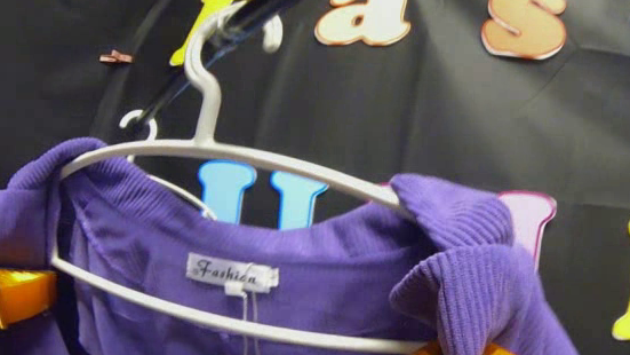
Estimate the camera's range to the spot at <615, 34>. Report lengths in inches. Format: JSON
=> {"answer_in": 22.2}
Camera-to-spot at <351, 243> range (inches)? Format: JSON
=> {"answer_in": 7.7}
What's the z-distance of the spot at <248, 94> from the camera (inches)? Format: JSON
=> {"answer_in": 33.5}
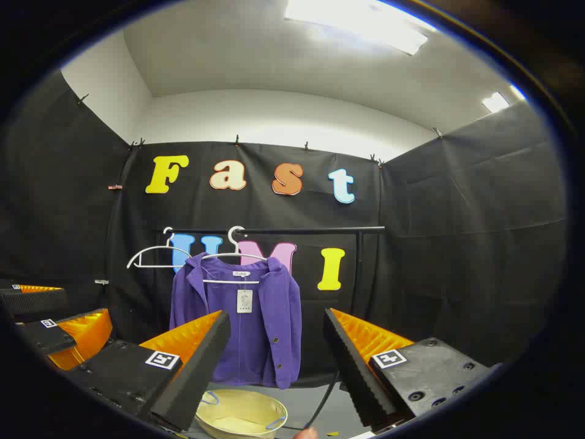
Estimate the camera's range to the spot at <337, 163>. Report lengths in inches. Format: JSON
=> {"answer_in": 53.7}
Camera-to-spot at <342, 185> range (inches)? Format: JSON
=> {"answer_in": 51.7}
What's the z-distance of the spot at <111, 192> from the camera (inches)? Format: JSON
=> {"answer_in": 34.4}
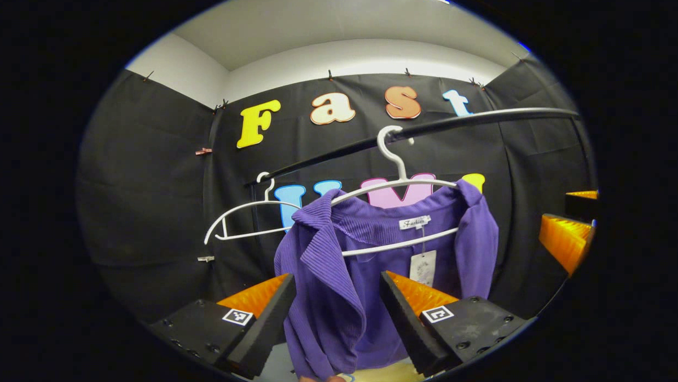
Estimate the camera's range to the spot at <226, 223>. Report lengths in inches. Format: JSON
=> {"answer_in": 34.4}
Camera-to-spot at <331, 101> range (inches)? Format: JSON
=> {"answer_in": 33.7}
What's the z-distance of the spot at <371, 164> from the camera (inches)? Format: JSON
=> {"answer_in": 30.9}
